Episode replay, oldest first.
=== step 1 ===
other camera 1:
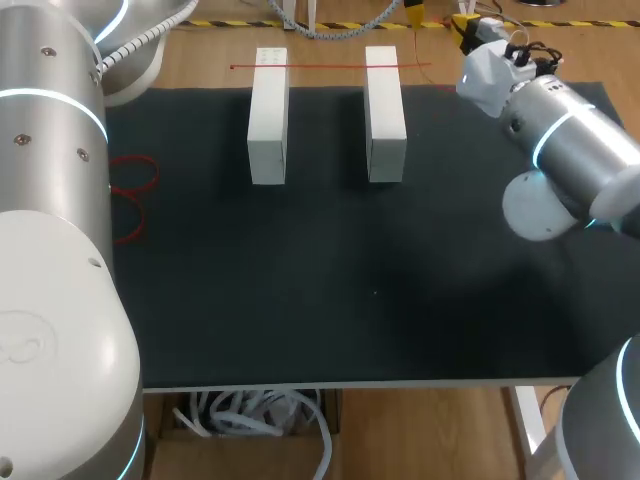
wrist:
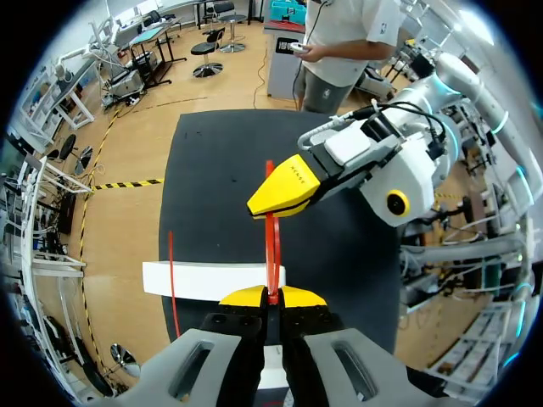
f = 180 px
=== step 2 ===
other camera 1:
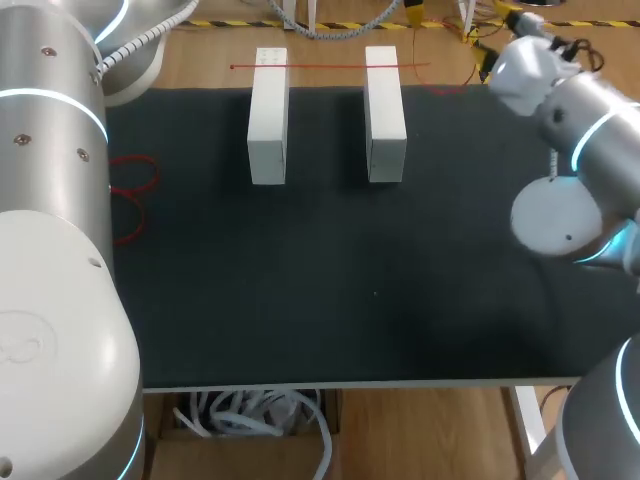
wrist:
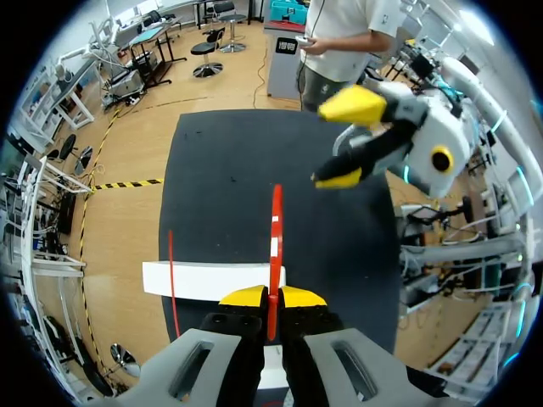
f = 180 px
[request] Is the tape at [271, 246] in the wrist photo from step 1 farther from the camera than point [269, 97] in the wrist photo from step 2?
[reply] No.
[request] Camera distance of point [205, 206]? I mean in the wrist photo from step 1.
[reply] About 421 millimetres.
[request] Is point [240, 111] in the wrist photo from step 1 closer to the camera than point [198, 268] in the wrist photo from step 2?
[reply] No.
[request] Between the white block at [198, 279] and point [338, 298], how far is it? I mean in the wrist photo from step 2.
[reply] About 343 millimetres.
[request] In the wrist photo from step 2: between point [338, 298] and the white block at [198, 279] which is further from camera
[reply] Point [338, 298].
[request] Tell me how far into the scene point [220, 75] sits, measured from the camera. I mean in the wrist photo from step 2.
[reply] About 1523 millimetres.
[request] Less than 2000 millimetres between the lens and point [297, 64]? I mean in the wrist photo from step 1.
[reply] Yes.
